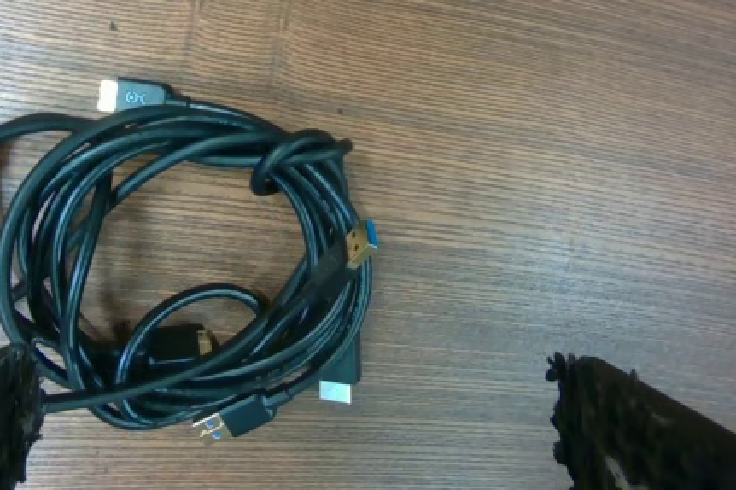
(1) Relative to my fingertips, how far to the side is the metal-tipped plug at (115, 93) (meters)? Count right as positive.
Solution: -0.078
(2) How far would my fingertips travel in a straight line to get to the blue-tipped plug at (357, 238) (meters)?
Solution: 0.115
(3) How much reach is still needed along the approach axis to get level with the metal-tipped plug at (115, 93) (meters)?
Solution: 0.145
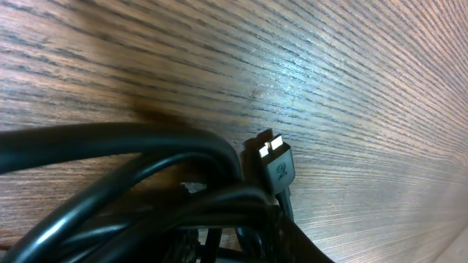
(4) Relative to my fingertips, how far to the side is the plug at (274, 158) (meters)? Count right as positive.
Solution: 0.017
(5) How much reach is still needed along the approach axis to get level with the plug at (274, 158) (meters)?
Solution: 0.010
